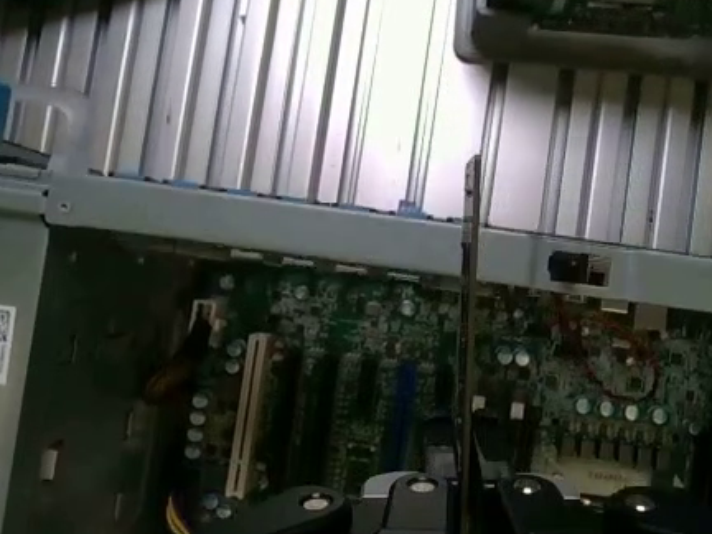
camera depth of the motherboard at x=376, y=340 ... 35.8 cm
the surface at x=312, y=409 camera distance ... 35.9 cm
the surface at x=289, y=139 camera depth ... 37.5 cm
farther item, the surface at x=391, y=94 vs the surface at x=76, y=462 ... the surface at x=391, y=94
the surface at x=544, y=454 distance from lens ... 34.6 cm
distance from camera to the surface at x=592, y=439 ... 34.4 cm
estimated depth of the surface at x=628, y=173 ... 36.0 cm
